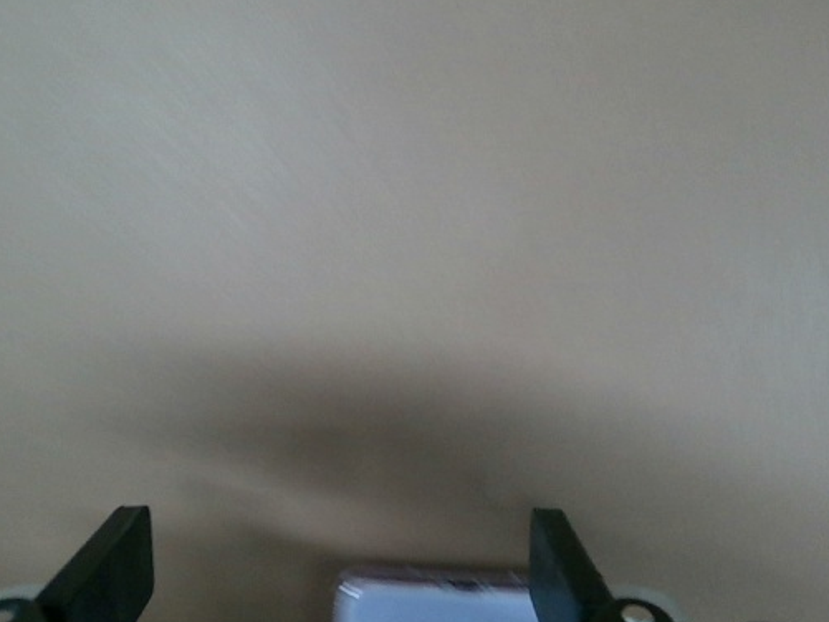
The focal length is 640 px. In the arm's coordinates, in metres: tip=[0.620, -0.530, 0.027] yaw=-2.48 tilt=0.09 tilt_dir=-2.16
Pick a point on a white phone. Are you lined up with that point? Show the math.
White phone: pixel (401, 619)
Where the gripper would land: (340, 475)
Gap right in the image ≈ 0.016 m
Gap up in the image ≈ -0.041 m
Image right, in the arm's axes = (cos(yaw), sin(yaw)) = (cos(-2.48), sin(-2.48)) = (-0.789, -0.614)
Image up, in the arm's axes = (-sin(yaw), cos(yaw)) = (0.614, -0.789)
Move = gap right × image right + gap up × image up = 0.016 × (-0.789, -0.614) + (-0.041) × (0.614, -0.789) = (-0.038, 0.023) m
Goal = tip + move = (0.620, -0.530) + (-0.038, 0.023) = (0.582, -0.507) m
Distance to move = √((-0.038)² + 0.023²) = 0.044 m
Lined up (within 0.02 m)? 0.044 ≥ 0.02, so no
